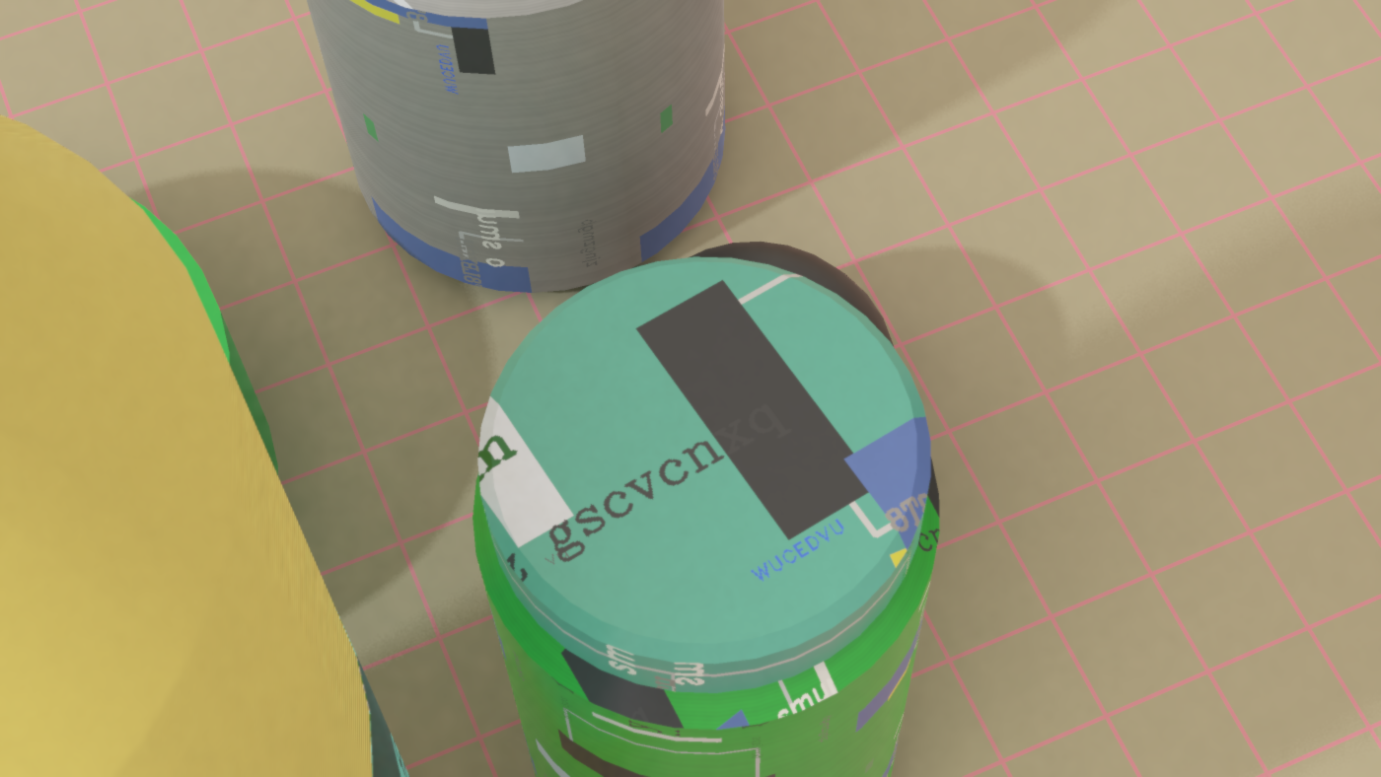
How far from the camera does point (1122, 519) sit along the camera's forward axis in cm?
43.3

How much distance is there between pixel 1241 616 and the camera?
1.385 ft

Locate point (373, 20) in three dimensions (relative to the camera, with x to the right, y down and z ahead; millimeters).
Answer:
(-56, -65, 381)

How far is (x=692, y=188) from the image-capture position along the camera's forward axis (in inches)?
17.76

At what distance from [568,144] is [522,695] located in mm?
123

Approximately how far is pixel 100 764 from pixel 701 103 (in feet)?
0.92

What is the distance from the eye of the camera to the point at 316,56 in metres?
0.49

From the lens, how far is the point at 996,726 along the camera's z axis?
41.3 cm

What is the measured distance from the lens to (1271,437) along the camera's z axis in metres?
0.44

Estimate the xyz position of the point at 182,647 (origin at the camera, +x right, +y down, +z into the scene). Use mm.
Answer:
(-41, 21, 174)

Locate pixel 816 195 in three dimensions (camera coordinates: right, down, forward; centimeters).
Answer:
(2.7, -4.2, 47.0)

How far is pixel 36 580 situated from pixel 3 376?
1.6 centimetres

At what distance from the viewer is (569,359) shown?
29.7cm

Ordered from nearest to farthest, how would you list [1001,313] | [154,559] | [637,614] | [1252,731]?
[154,559]
[637,614]
[1252,731]
[1001,313]

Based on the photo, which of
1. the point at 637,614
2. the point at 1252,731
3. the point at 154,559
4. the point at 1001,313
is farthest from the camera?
the point at 1001,313

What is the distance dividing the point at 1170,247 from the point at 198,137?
0.704ft

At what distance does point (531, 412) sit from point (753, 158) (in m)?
0.19

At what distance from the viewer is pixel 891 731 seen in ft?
1.13

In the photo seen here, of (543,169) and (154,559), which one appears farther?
(543,169)

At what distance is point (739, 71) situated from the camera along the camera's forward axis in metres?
0.49

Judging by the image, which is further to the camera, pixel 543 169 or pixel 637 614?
pixel 543 169

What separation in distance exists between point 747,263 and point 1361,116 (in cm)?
22.6
